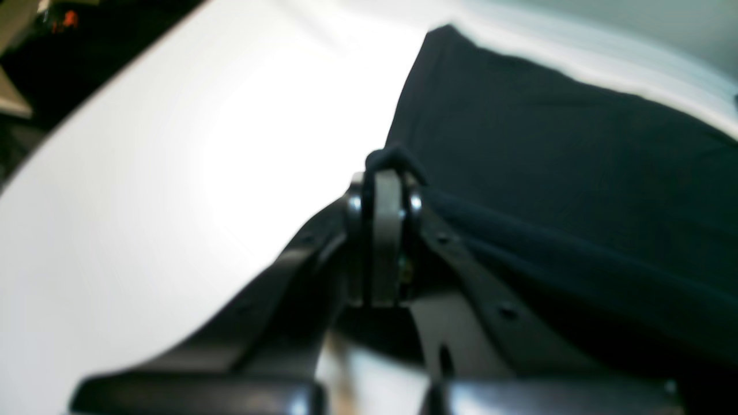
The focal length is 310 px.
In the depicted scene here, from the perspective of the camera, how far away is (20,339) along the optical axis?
18.3 cm

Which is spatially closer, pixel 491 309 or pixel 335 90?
pixel 491 309

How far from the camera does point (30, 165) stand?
250 millimetres

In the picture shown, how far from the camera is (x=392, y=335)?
20.3 centimetres

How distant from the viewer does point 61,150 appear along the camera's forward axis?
26.0 cm

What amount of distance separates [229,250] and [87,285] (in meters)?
0.090

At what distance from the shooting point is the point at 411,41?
395 mm

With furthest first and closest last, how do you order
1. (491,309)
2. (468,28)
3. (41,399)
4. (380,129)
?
(468,28) > (380,129) > (41,399) > (491,309)

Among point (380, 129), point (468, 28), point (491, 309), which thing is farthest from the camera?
point (468, 28)

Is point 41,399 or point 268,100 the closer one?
point 41,399

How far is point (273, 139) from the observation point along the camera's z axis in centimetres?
28.7

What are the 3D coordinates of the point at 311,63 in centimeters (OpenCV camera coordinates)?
(-7.2, -16.6, 35.3)

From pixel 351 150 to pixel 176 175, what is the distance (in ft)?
0.485

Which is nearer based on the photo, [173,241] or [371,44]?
[173,241]

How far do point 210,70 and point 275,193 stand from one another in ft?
0.601

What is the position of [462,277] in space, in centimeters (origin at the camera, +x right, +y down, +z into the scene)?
(2.0, 1.5, 7.1)

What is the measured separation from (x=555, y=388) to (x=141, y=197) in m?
0.291

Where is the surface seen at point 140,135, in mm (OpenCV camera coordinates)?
(-208, -67, 276)

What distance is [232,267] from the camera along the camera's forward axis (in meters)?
0.219

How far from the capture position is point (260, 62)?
346 millimetres

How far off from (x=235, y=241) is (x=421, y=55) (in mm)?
301

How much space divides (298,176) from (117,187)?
0.460ft

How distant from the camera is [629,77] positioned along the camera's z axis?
1.300 ft
